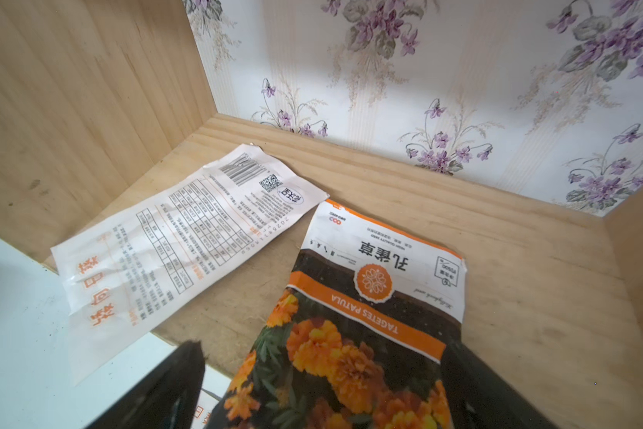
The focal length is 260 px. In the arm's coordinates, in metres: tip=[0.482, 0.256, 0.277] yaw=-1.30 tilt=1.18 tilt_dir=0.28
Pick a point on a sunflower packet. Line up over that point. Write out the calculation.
Sunflower packet: at (338, 375)
Going straight down, the gripper lands at: (319, 382)
Offset right in the picture ~ 0.009 m
Offset up in the picture ~ 0.003 m
Picture right, in the arm's axes = (cos(yaw), sin(yaw)) = (cos(-1.30), sin(-1.30)) = (0.267, -0.964)
Picture up, in the arm's axes = (-sin(yaw), cos(yaw)) = (0.964, 0.267)
Move = offset right * picture right + offset up * picture up = 0.009 * (0.267, -0.964) + 0.003 * (0.964, 0.267) = (0.005, -0.008) m
Target = tip + move = (0.482, 0.256) + (0.005, -0.008) = (0.487, 0.248) m
Distance to move = sqrt(0.005**2 + (-0.008)**2) = 0.009 m
Lined up before the move (within 0.02 m)? 0.009 < 0.02, so yes
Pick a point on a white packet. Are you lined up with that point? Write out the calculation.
White packet: at (146, 260)
Going straight down, the gripper lands at: (319, 382)
Offset right in the picture ~ -0.120 m
Offset up in the picture ~ 0.065 m
Picture right, in the arm's axes = (cos(yaw), sin(yaw)) = (cos(-1.30), sin(-1.30)) = (0.267, -0.964)
Picture up, in the arm's axes = (-sin(yaw), cos(yaw)) = (0.964, 0.267)
Move = offset right * picture right + offset up * picture up = -0.120 * (0.267, -0.964) + 0.065 * (0.964, 0.267) = (0.031, 0.133) m
Target = tip + move = (0.482, 0.256) + (0.031, 0.133) = (0.513, 0.389) m
Distance to move = sqrt(0.031**2 + 0.133**2) = 0.137 m
Lined up (within 0.02 m)? 0.137 >= 0.02, so no
